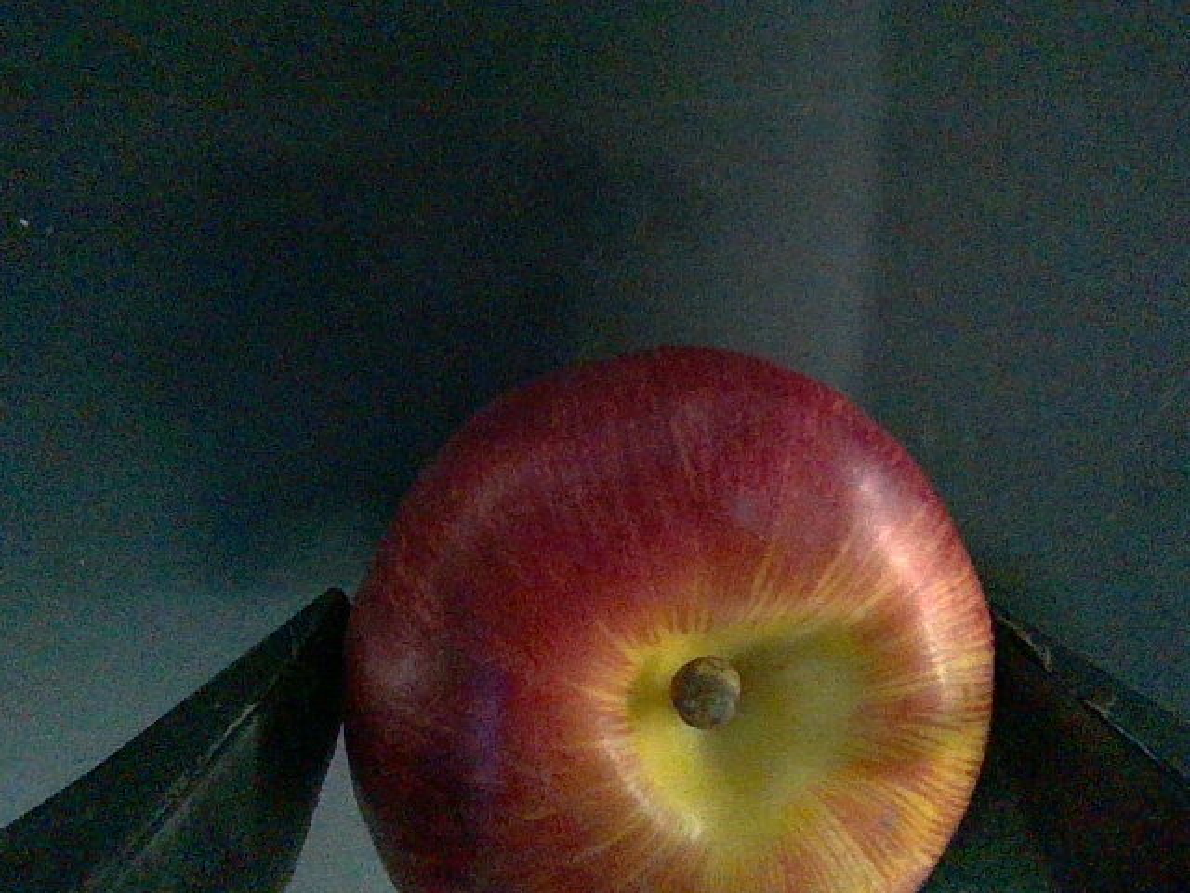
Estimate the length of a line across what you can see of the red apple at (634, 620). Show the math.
Real span ≈ 7.0 cm
Edges: (352, 620), (990, 620)
Span in the image = 990 − 352 = 638 px
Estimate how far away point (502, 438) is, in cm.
7.8
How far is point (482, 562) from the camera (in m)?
0.072
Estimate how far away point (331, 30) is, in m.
0.125
